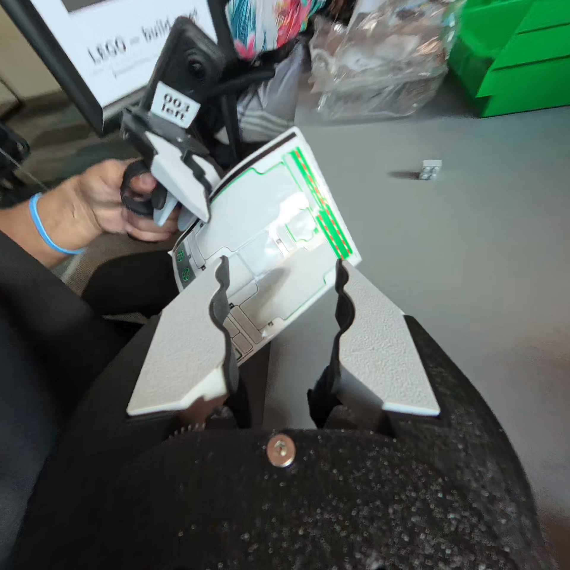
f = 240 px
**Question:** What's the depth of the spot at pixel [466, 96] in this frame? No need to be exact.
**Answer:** 32 centimetres, roughly.

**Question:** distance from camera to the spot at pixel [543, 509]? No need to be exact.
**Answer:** It's 12 centimetres away.

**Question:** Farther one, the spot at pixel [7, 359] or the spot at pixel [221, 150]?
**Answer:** The spot at pixel [221, 150] is deeper.

